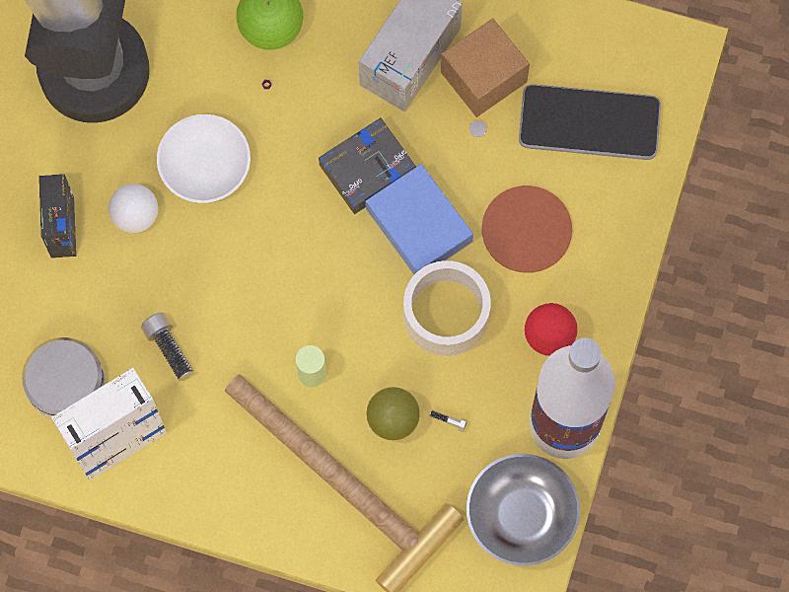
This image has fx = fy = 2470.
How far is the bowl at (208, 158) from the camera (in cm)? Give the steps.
True size ≈ 10.1 cm
Endpoints: (157, 158), (250, 158)
Size in pixels = 250 - 157 = 93 px
Distance from the camera = focal length * true size / size in pixels = 2470 * 10.1 / 93 = 268.2 cm
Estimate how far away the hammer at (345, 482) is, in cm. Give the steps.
True size ≈ 28.1 cm
Endpoints: (233, 380), (428, 558)
Size in pixels = sqrt((428 - 233)^2 + (558 - 380)^2) = 264 px
Distance from the camera = focal length * true size / size in pixels = 2470 * 28.1 / 264 = 262.9 cm
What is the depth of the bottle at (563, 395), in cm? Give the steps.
True size ≈ 7.3 cm
Endpoints: (536, 386), (606, 409)
Size in pixels = sqrt((606 - 536)^2 + (409 - 386)^2) = 74 px
Distance from the camera = focal length * true size / size in pixels = 2470 * 7.3 / 74 = 243.7 cm
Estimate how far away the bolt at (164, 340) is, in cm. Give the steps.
True size ≈ 7.6 cm
Endpoints: (150, 317), (187, 377)
Size in pixels = sqrt((187 - 150)^2 + (377 - 317)^2) = 70 px
Distance from the camera = focal length * true size / size in pixels = 2470 * 7.6 / 70 = 268.2 cm
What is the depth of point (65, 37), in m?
2.54
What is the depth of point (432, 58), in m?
2.71
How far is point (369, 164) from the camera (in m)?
2.69
